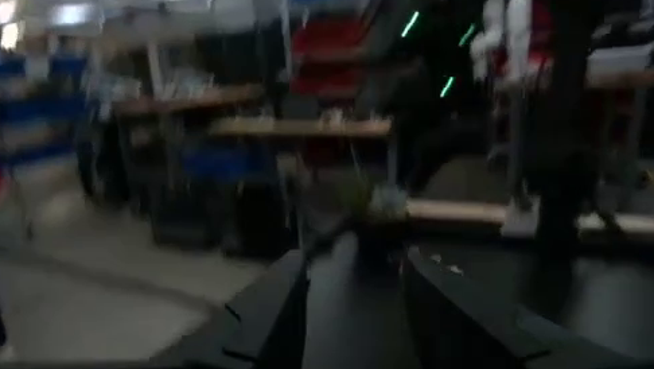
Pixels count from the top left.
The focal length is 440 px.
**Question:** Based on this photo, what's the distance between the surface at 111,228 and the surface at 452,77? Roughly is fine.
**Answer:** 354 cm

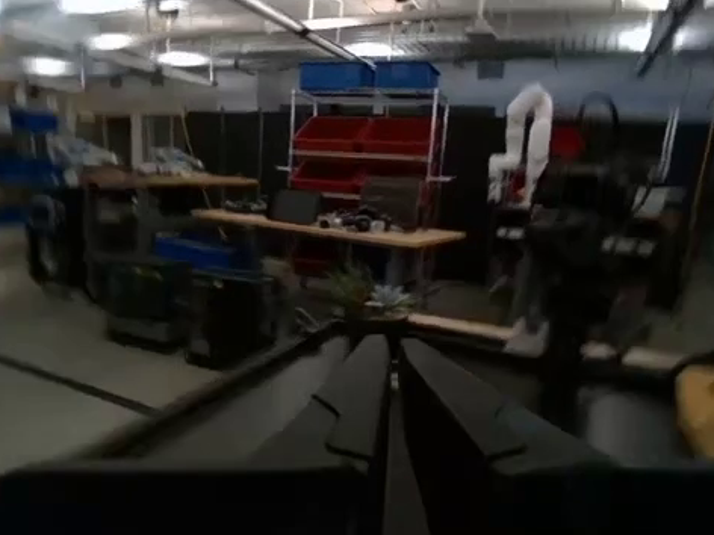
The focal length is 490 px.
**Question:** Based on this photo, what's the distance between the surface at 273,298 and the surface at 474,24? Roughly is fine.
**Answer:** 272 cm

